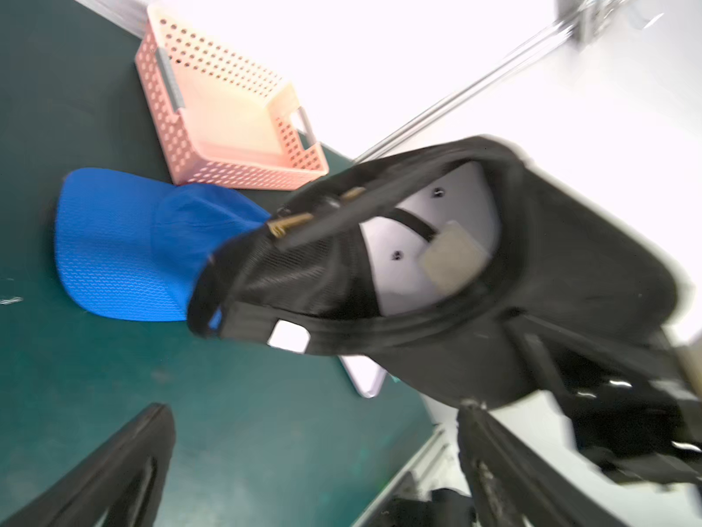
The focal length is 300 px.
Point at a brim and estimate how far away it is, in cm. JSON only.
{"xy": [109, 275], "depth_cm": 28.4}
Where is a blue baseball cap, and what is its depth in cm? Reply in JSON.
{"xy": [141, 231], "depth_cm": 31.3}
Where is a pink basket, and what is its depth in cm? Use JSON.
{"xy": [223, 105], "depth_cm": 52.4}
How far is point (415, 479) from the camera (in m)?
0.588
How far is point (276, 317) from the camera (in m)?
0.209
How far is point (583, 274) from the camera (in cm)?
16.3
